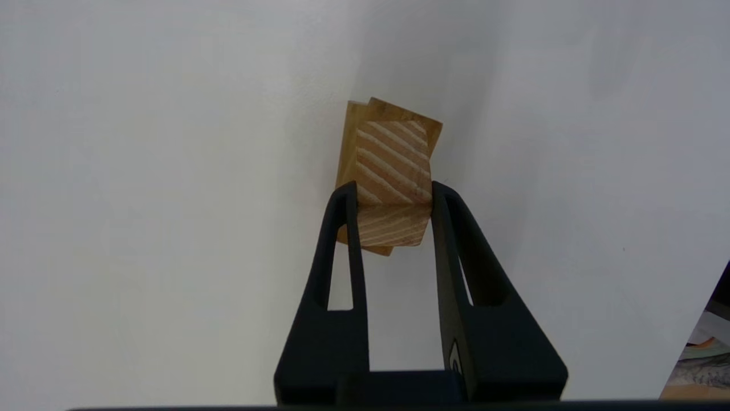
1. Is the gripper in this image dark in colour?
Yes, it's black.
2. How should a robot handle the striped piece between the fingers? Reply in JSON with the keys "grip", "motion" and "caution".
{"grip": "hold it firmly by two opposite sides", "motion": "move it slowly and keep it level", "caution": "avoid knocking the pieces underneath"}
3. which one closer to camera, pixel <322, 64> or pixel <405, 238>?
Pixel <405, 238>
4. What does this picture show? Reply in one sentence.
A black two-fingered gripper is at a light wooden block with pale stripes, with other wooden pieces beneath it, over a plain whitish surface.
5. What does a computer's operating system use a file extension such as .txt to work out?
The type of file.
